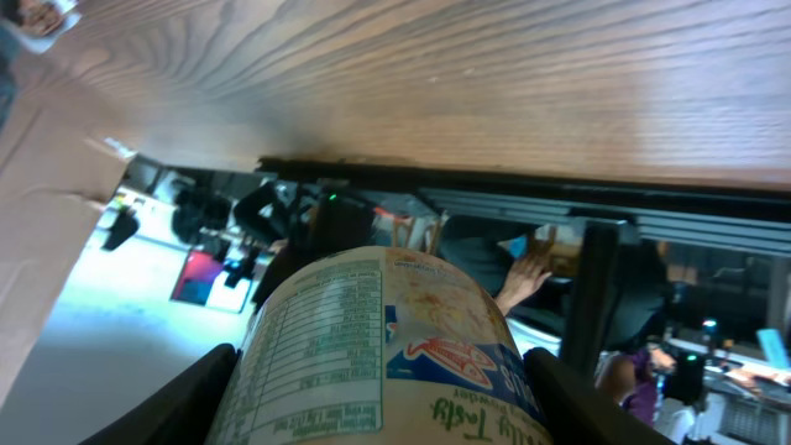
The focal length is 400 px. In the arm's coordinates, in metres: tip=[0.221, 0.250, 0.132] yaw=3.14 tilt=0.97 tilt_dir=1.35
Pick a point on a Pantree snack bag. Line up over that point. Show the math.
Pantree snack bag: pixel (380, 364)
Going straight down, the gripper lands at: (420, 274)
Gap right in the image ≈ -0.003 m
Gap up in the image ≈ 0.024 m (as if seen from straight overhead; perspective puts the point's pixel below the landing spot)
Image right, in the arm's axes = (cos(yaw), sin(yaw)) = (cos(3.14), sin(3.14)) = (-1.000, 0.002)
Image up, in the arm's axes = (-sin(yaw), cos(yaw)) = (-0.002, -1.000)
Move = gap right × image right + gap up × image up = -0.003 × (-1.000, 0.002) + 0.024 × (-0.002, -1.000) = (0.003, -0.024) m
Goal = tip + move = (0.221, 0.250) + (0.003, -0.024) = (0.224, 0.226) m
Distance to move = √(0.003² + (-0.024)²) = 0.024 m
Lined up already (within 0.02 m)? 0.024 ≥ 0.02, so no
